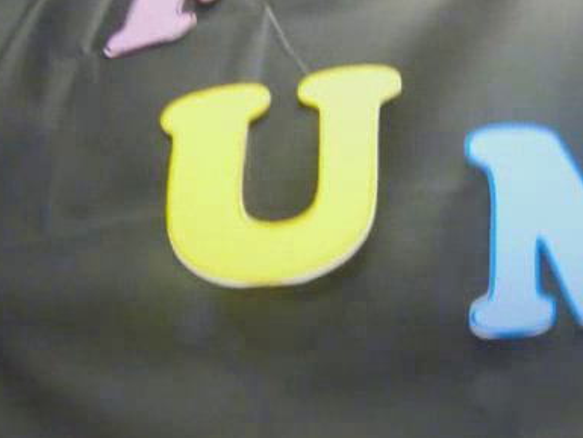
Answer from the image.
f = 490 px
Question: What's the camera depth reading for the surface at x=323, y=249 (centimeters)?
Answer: 45.4 centimetres

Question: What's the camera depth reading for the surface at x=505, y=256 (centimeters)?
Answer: 42.3 centimetres

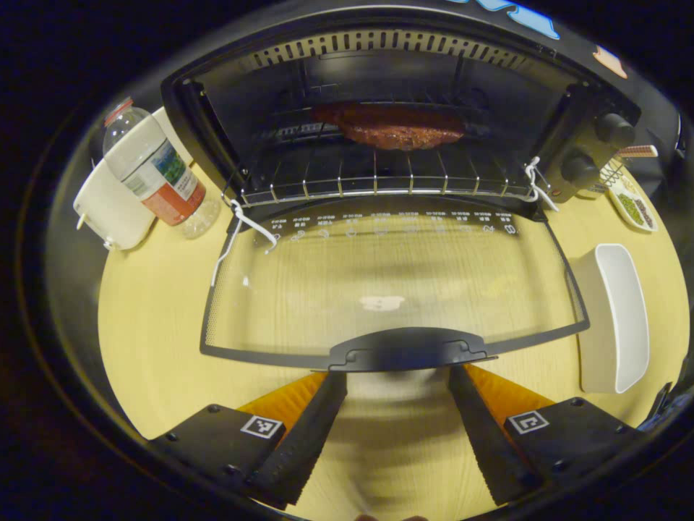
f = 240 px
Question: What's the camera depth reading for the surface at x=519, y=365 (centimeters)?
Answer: 12.3 centimetres

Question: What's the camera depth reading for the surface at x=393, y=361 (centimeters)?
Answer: 11.2 centimetres

